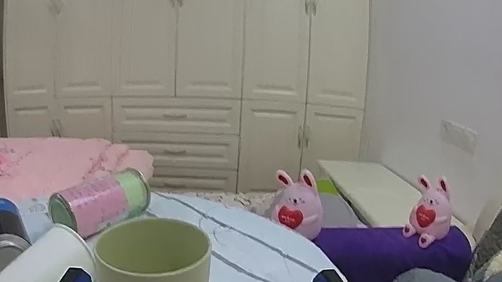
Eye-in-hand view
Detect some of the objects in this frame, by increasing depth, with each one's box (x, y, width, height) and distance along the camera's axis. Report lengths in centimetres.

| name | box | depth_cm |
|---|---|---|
| pink and green can | [49, 168, 102, 70] | 40.0 |
| pink rabbit toy | [403, 175, 49, 73] | 67.0 |
| pink rabbit toy | [269, 169, 54, 71] | 68.3 |

